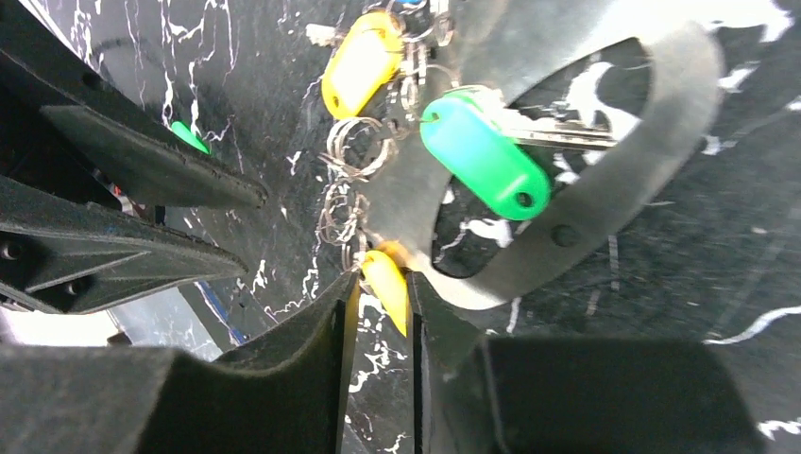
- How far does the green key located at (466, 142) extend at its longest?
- 5.0 cm
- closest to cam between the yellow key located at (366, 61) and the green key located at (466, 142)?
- the green key
